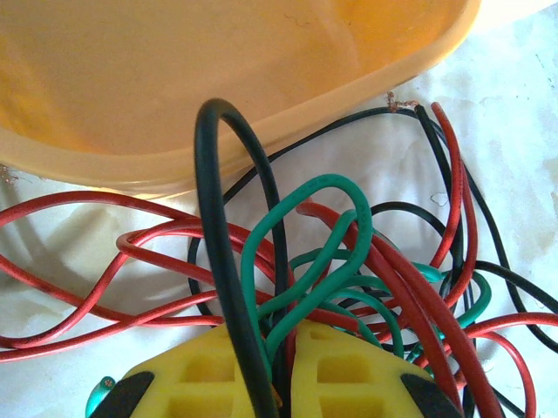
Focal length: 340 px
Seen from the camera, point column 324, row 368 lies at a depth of 68 millimeters.
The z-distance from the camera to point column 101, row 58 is 135 millimeters.
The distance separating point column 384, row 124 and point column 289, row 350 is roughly 129 millimeters.
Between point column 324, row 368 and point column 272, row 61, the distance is 132 millimeters.
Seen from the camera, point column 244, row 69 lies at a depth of 150 millimeters.
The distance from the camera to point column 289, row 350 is 75 millimeters.
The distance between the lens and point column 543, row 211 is 183 millimeters.
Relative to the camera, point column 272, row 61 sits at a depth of 155 millimeters.
